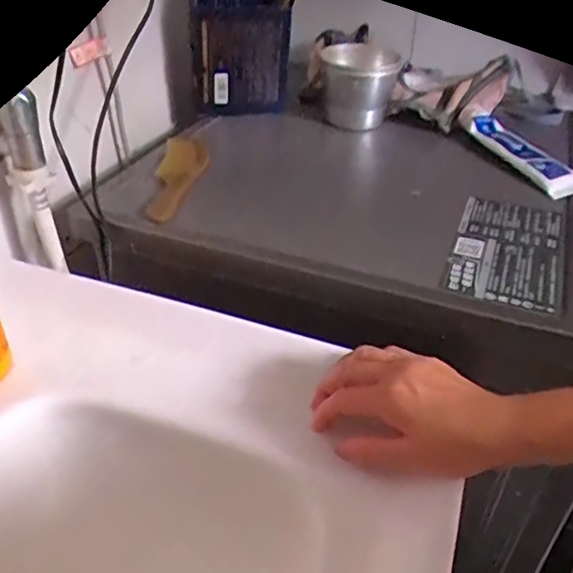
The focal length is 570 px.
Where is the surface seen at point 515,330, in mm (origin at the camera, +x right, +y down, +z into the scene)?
(177, 34, 444)

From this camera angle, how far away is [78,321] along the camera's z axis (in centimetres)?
49.0

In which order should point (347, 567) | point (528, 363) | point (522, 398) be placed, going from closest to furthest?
point (522, 398) → point (347, 567) → point (528, 363)

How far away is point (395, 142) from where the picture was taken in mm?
772

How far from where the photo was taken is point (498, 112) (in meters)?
0.80

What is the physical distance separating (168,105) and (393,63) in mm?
310

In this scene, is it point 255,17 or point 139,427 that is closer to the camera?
point 139,427

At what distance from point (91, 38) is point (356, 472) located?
535 millimetres

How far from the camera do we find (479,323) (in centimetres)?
45.0

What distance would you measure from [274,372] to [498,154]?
42.8cm

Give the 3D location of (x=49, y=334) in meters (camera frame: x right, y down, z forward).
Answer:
(-0.199, 0.040, 0.482)

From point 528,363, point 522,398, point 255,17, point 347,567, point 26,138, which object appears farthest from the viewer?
point 255,17

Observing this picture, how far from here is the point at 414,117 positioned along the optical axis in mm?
781

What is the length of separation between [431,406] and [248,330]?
0.571 ft

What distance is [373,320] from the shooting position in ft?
1.63

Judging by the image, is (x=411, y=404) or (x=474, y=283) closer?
(x=411, y=404)

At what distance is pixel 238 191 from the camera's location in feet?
2.90

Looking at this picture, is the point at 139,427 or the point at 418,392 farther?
the point at 139,427

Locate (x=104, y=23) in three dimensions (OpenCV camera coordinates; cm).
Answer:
(-19.7, -28.6, 62.3)

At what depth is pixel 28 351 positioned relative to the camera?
472 mm

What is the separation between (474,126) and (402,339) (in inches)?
14.74

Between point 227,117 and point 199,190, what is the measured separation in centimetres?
12.8

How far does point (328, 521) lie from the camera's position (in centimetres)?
40.4
